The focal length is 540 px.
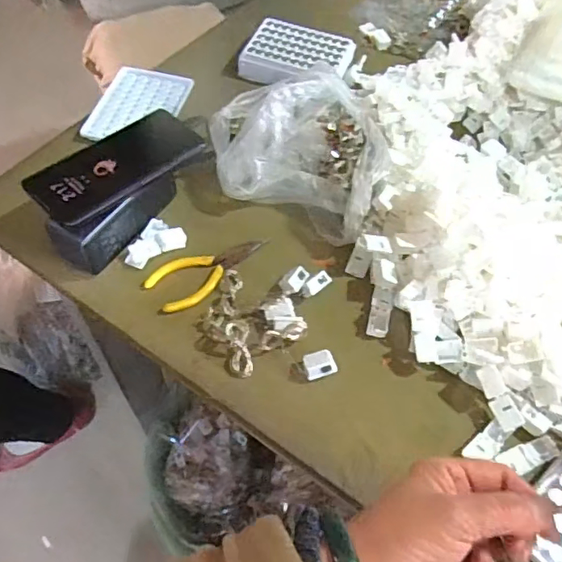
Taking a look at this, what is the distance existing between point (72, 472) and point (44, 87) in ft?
4.819

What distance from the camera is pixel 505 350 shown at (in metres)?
0.462

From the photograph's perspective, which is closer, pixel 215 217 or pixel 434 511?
pixel 434 511

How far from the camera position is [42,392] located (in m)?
0.912

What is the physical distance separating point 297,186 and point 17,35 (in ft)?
5.894

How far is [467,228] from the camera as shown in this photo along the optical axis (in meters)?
0.467

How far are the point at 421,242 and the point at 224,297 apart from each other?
0.192 metres

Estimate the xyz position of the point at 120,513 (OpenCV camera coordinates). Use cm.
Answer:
(-31.2, 45.2, 104.2)

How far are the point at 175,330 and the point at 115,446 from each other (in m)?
0.693

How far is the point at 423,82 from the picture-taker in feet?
2.094

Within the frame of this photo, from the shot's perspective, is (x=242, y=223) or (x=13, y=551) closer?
(x=242, y=223)

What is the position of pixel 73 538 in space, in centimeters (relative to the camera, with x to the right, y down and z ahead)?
(-39.9, 49.4, 102.6)

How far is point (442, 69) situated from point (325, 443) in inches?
18.25

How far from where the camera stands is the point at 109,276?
51.0cm

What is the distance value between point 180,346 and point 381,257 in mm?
209

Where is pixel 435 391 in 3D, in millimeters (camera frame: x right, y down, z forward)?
(136, 97, 472)

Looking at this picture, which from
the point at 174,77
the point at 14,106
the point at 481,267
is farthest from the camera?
the point at 14,106

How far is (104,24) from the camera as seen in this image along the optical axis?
3.626ft

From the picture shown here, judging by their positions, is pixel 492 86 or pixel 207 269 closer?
pixel 207 269

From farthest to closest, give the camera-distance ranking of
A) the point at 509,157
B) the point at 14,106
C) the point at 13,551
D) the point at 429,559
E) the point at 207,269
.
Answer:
1. the point at 14,106
2. the point at 13,551
3. the point at 509,157
4. the point at 207,269
5. the point at 429,559

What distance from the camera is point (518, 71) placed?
586mm

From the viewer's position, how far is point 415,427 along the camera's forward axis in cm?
45.2

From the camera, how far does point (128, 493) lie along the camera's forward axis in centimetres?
105.2
